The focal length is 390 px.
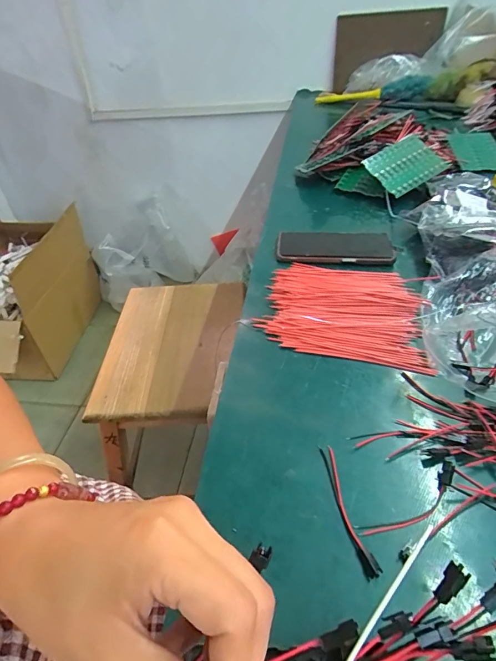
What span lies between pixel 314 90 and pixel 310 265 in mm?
857

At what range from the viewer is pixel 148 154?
1414 millimetres

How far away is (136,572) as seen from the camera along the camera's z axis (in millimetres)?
144

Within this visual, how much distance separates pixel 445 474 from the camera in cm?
31.0

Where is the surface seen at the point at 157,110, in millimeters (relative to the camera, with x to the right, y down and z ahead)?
(-311, -761, 1362)

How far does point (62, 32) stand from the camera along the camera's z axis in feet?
4.04

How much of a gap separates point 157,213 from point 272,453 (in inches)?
52.72

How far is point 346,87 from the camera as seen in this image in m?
1.15

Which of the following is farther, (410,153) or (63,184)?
(63,184)

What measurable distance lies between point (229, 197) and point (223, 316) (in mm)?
854

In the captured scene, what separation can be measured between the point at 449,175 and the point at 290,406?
507 mm

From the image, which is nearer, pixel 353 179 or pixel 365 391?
pixel 365 391

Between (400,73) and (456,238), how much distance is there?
789mm

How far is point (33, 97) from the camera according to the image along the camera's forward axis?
1.35 metres

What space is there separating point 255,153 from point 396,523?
1.31 m

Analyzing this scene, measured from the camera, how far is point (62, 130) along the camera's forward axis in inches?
55.38

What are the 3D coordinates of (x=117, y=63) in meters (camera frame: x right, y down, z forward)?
(-0.433, -0.889, 1.313)

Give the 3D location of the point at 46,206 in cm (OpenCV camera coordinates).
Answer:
(-83.4, -51.5, 163.3)

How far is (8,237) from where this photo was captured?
58.30 inches

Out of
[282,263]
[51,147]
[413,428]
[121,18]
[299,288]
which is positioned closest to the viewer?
[413,428]

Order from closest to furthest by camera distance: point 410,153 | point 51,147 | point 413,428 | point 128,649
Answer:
1. point 128,649
2. point 413,428
3. point 410,153
4. point 51,147

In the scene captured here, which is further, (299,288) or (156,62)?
(156,62)

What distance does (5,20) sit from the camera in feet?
3.97
